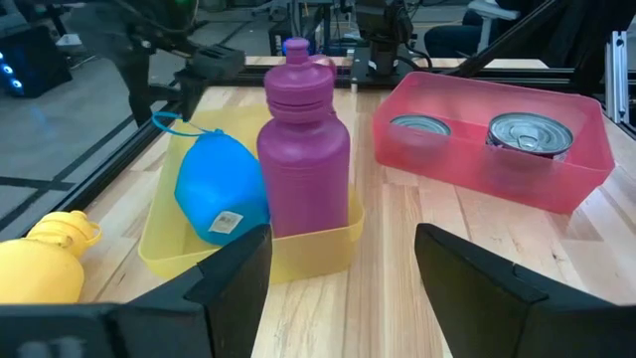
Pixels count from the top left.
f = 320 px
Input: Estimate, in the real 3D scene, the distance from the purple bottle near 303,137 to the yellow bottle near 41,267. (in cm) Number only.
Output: 23.6
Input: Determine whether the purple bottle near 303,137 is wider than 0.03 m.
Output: Yes.
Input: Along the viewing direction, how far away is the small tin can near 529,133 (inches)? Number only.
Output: 14.4
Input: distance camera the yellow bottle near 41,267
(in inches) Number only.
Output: 10.1
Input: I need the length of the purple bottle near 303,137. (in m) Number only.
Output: 0.154
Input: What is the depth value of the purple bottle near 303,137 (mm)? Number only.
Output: 236
